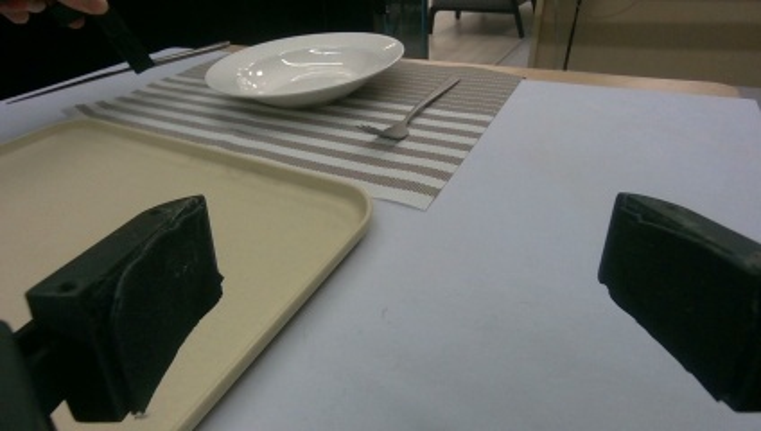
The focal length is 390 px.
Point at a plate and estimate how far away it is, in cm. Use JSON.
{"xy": [295, 72], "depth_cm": 47.1}
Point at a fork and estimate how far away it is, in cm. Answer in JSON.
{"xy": [395, 131], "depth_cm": 33.7}
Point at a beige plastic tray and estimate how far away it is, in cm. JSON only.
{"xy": [88, 171], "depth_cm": 32.7}
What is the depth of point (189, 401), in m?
0.160
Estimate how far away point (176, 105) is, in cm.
44.6
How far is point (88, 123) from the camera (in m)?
0.393
